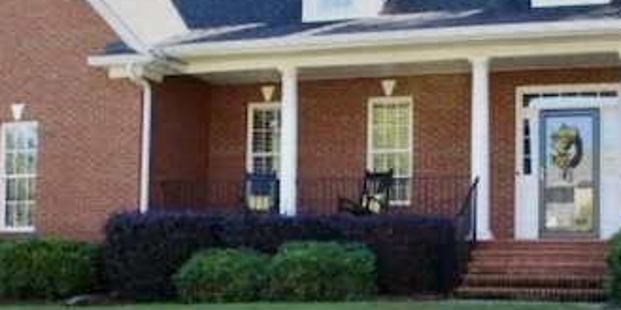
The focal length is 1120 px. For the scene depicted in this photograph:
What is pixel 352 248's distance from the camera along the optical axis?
1481 cm

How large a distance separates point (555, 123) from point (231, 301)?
5.80 metres

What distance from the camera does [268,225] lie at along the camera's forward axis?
1567 centimetres

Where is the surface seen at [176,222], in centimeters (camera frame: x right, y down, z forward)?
(-190, 95, 1606)

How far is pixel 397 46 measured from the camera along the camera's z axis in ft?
53.1

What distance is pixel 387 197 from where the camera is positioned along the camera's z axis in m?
16.9

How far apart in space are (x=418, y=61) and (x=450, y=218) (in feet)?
8.28

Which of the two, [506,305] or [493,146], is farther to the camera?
[493,146]

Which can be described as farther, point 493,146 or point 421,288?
point 493,146

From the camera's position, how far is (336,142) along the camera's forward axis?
1835 centimetres

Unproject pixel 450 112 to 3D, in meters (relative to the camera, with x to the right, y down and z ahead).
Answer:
(2.21, -0.67, 17.76)

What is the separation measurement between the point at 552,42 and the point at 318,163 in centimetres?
464

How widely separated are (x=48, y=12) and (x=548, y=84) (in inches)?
318

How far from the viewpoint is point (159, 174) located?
1778 centimetres

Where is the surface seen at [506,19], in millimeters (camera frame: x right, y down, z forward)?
(2778, -1910, 15825)

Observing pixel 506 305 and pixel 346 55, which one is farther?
pixel 346 55

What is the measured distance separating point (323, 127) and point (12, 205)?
525cm

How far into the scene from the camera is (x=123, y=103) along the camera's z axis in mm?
17618

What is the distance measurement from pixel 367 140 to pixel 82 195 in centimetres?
461

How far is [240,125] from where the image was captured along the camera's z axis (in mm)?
19126

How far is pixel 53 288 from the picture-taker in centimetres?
1623
